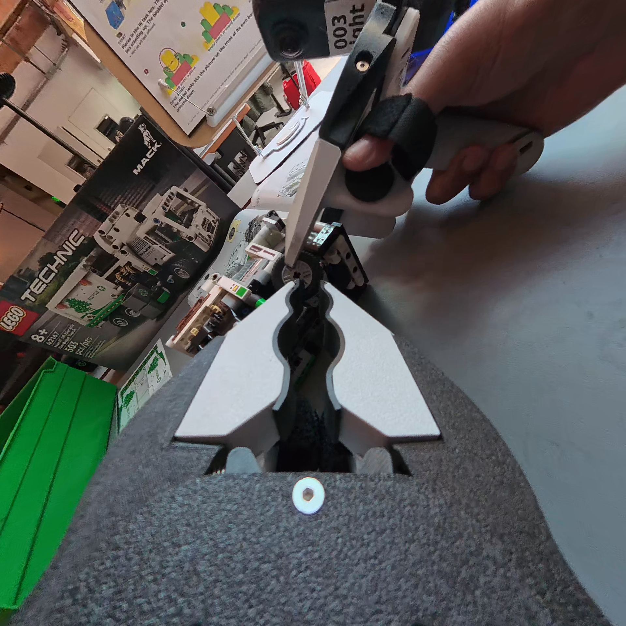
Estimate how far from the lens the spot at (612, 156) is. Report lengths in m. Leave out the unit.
0.152

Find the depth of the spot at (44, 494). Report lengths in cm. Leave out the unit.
27.3

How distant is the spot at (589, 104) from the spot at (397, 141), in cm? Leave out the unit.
10.7

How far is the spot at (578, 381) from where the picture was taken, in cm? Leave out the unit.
11.5

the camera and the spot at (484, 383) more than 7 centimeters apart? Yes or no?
Yes.

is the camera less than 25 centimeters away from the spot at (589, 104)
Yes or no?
Yes.

